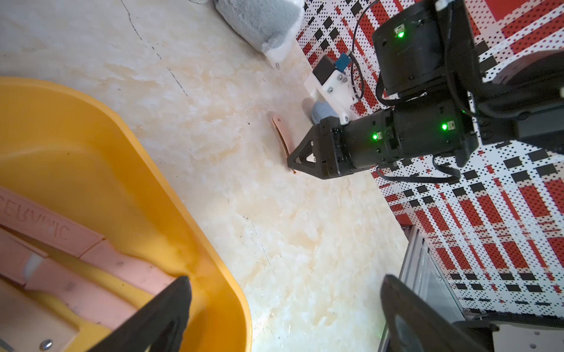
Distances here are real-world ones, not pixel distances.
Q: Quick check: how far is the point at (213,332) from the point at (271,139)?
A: 24.1cm
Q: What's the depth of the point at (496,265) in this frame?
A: 47.0cm
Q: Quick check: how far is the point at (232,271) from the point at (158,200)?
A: 11.1cm
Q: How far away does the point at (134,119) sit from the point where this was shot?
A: 21.0cm
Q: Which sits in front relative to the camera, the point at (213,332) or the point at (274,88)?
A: the point at (213,332)
